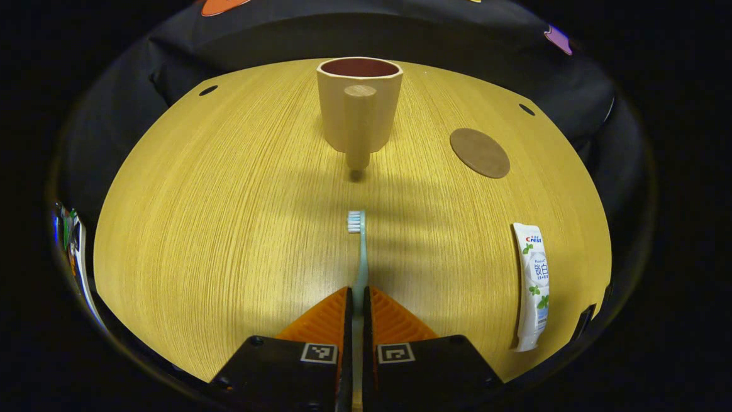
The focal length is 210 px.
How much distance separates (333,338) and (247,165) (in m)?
0.200

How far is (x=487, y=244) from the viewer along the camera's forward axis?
16.0cm

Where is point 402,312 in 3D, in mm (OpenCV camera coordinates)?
(22, 73, 104)

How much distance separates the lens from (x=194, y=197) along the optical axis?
162 millimetres

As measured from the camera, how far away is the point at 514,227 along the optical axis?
0.532 ft

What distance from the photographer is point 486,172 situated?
200 mm

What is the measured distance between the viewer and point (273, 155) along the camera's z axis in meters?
0.196

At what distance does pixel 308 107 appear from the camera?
24.1cm

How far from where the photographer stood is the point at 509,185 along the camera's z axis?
19.7 cm

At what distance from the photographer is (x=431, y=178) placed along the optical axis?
0.626 ft

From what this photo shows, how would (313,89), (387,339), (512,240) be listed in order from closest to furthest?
1. (387,339)
2. (512,240)
3. (313,89)

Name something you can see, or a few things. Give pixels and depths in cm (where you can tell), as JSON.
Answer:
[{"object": "round brown coaster", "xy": [479, 152], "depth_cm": 21.5}, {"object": "pale green toothbrush", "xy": [362, 273], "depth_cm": 14.3}, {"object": "beige cup", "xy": [358, 110], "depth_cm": 11.5}, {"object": "wooden desktop", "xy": [212, 199], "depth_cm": 16.4}, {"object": "white toothpaste tube", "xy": [532, 284]}]

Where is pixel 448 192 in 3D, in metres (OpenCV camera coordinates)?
(0.081, -0.015, 0.184)

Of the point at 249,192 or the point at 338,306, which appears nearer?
the point at 338,306

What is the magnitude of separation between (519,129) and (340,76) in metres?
0.340

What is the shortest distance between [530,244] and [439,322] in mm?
123

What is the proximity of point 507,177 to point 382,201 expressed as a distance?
6.62 inches

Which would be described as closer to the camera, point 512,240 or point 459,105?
point 512,240
